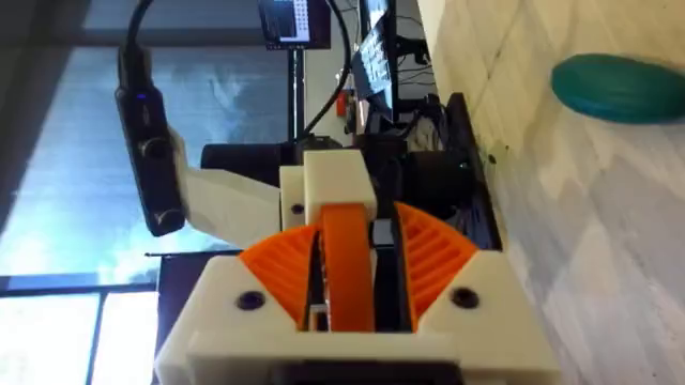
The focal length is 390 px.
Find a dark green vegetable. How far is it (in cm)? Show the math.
Pixel: (622, 90)
Opposite edges: (613, 121), (624, 58)
Apparent span = √((624 - 613)² + (121 - 58)²) = 64 px
True span ≈ 3.1 cm
Distance from the camera = focal length × true span / apparent span = 390 × 3.1 / 64 = 18.9 cm
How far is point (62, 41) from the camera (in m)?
2.354
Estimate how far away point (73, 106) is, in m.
2.234
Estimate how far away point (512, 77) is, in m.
0.343
